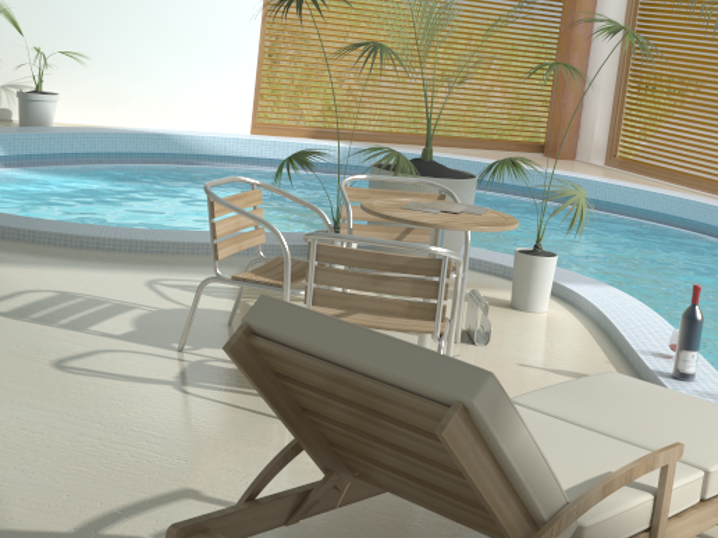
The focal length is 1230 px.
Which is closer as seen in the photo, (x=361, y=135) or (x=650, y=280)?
(x=650, y=280)

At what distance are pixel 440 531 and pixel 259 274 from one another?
1.94 meters

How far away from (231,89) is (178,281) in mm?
7444

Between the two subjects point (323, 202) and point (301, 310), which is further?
point (323, 202)

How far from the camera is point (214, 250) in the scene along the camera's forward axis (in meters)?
5.34

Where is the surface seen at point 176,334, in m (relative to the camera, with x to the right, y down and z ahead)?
(-0.83, 0.29, 5.71)

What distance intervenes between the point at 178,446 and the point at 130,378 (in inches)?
30.0

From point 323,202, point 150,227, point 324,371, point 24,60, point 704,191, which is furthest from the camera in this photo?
point 704,191

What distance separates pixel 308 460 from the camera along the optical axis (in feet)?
14.2

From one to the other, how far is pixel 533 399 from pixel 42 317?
279 cm

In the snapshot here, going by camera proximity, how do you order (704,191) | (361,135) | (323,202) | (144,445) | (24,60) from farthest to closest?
(361,135)
(704,191)
(24,60)
(323,202)
(144,445)

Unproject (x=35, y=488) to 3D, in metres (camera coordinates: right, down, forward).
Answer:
(-0.98, 0.66, 3.87)

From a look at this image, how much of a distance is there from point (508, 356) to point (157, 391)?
5.98 ft

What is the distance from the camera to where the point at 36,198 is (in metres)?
10.2

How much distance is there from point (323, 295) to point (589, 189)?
885 centimetres

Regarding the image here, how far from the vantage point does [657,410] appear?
12.4 feet

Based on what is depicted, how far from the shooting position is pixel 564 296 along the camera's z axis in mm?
7318

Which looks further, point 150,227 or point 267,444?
point 150,227

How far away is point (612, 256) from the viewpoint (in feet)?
34.4

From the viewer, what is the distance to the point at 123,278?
6673mm

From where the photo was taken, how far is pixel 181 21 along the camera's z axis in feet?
44.2

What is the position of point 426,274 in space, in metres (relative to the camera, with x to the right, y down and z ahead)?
(0.25, 0.02, 4.61)

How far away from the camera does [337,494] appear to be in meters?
3.28
